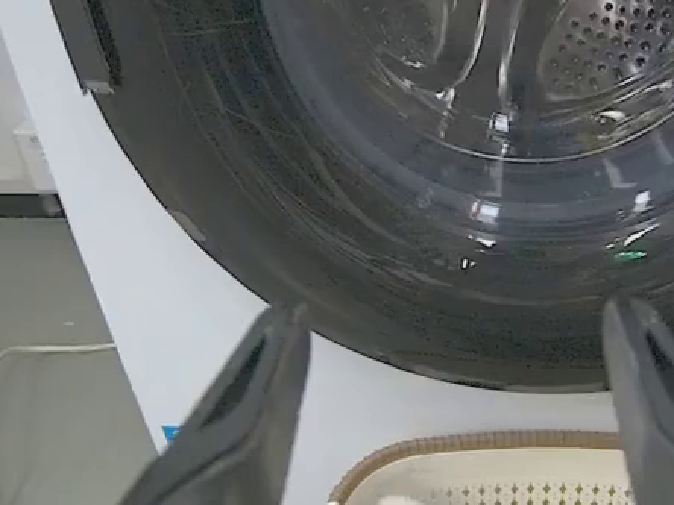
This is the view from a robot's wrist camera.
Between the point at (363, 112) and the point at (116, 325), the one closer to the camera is the point at (363, 112).
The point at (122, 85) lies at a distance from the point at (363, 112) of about 13.2 centimetres.
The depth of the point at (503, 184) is 46.4 centimetres.
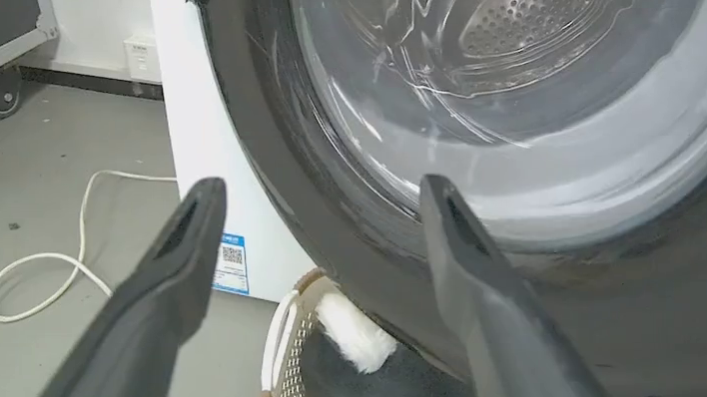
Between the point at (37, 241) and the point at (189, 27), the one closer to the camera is the point at (189, 27).
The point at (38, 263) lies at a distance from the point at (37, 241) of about 5.7 centimetres.
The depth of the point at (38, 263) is 73.9 centimetres.
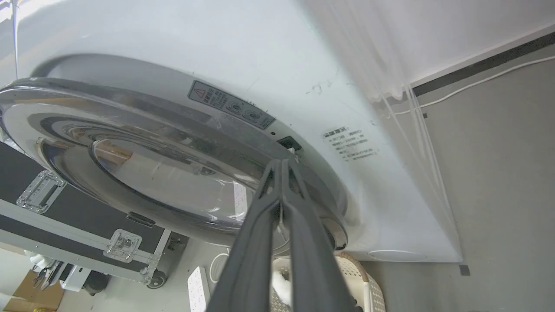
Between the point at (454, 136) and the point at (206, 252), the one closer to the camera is the point at (454, 136).
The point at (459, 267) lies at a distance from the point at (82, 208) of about 115.9 centimetres.
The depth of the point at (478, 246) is 43.0 centimetres.
